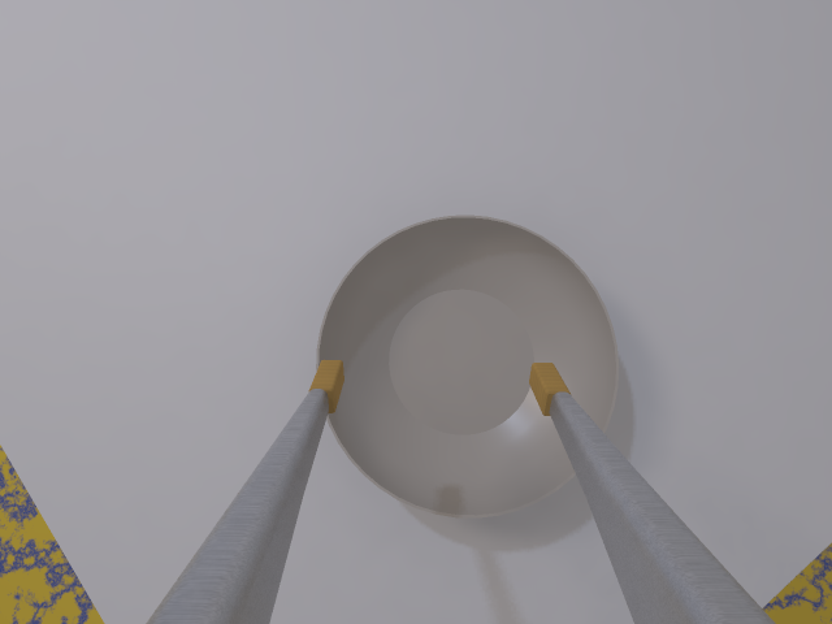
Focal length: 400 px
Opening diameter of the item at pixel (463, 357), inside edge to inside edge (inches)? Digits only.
7.3

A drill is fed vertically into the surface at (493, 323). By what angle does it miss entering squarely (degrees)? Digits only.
0

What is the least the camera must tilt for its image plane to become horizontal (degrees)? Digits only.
10

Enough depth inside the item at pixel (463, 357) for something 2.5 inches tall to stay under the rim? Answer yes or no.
no

